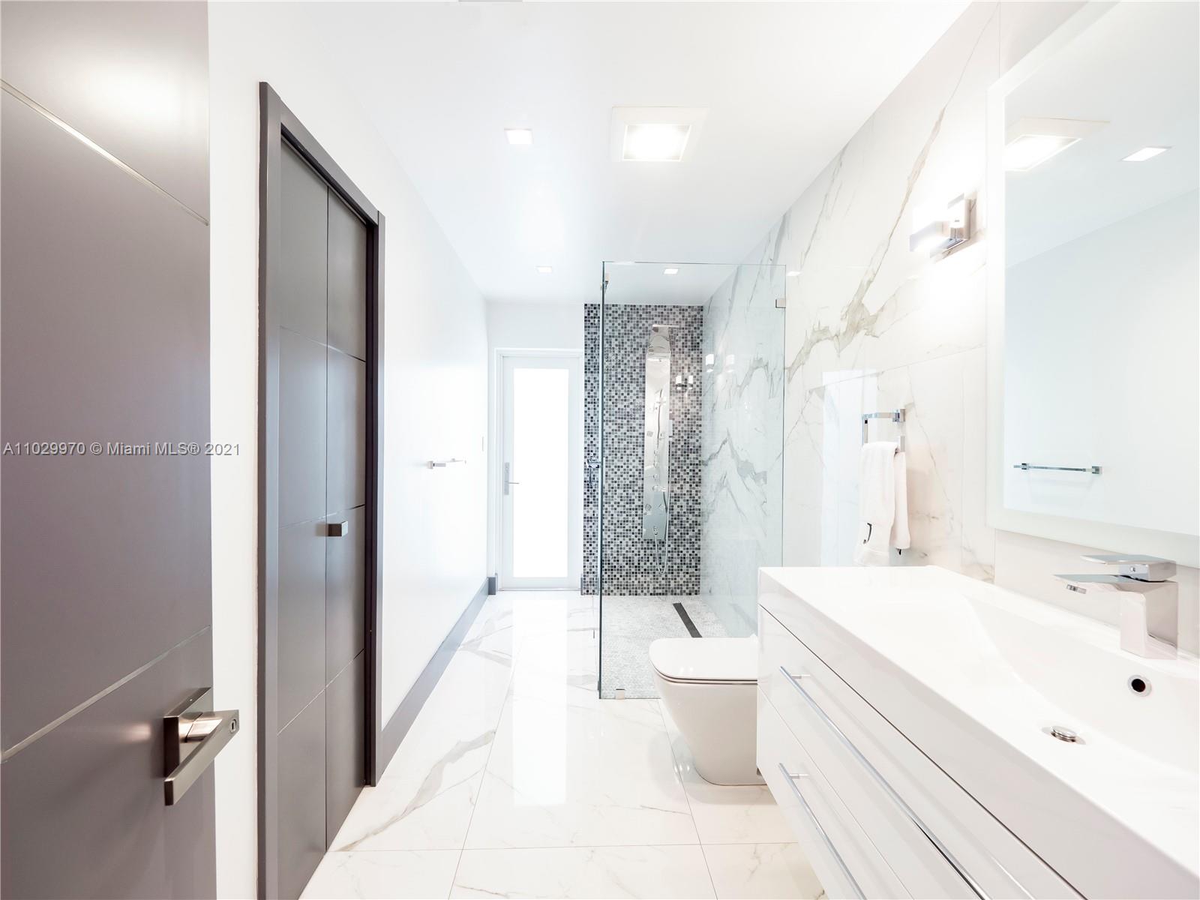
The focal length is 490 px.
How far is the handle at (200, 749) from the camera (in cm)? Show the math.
Edges: (239, 712), (164, 800)
Real size ≈ 12.7 cm
Apparent size = √((239 - 164)² + (800 - 712)²) = 116 px
Depth = focal length · real size / apparent size = 490 · 12.7 / 116 = 53.6 cm
